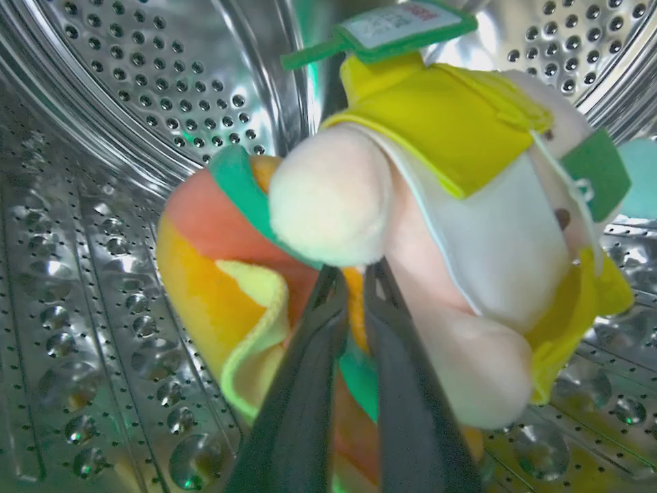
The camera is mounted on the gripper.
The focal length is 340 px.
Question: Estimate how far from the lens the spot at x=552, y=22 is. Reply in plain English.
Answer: The spot at x=552, y=22 lies at roughly 9.1 inches from the camera.

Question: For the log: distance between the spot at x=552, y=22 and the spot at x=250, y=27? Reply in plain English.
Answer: The distance of the spot at x=552, y=22 from the spot at x=250, y=27 is about 9.2 inches.

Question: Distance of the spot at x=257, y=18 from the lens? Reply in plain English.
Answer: The photo places the spot at x=257, y=18 at a depth of 10.2 inches.

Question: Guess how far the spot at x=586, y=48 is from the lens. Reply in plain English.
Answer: Along the camera's viewing axis, the spot at x=586, y=48 is 9.1 inches out.

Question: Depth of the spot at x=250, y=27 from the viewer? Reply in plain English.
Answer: In this image, the depth of the spot at x=250, y=27 is roughly 10.4 inches.

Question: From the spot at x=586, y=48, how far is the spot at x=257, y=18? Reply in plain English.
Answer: Measured in 3D, the distance from the spot at x=586, y=48 to the spot at x=257, y=18 is 10.1 inches.

